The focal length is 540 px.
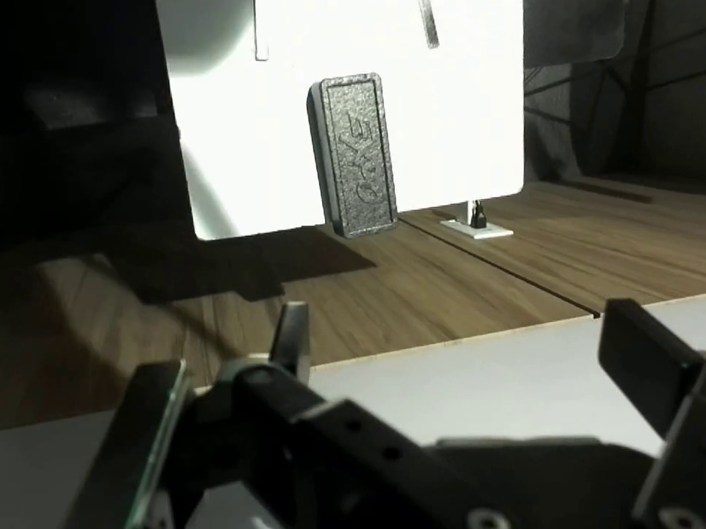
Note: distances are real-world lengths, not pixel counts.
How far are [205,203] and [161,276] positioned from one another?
467mm

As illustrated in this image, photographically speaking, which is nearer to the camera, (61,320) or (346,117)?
(346,117)

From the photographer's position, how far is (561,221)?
3.421 feet

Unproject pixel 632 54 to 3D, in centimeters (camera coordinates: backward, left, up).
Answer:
(-151.4, -79.0, 59.5)

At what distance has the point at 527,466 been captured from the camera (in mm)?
90

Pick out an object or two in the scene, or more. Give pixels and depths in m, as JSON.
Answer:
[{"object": "duster", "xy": [357, 159], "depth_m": 0.421}]

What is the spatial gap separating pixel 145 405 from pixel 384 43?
39.2 centimetres

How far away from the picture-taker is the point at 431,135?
0.455 m

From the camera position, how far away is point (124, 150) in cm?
116.1

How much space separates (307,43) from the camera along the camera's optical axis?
0.417m

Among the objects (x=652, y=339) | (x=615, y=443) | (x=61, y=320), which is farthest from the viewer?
(x=61, y=320)

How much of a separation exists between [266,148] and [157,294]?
431 millimetres

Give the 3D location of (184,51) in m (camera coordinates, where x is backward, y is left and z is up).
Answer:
(-0.398, 0.124, 0.156)

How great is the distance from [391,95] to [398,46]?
38 millimetres

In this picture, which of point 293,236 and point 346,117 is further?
point 293,236

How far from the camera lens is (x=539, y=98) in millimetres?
1459

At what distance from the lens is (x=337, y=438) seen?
0.087 metres

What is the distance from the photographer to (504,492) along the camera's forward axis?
3.28 inches
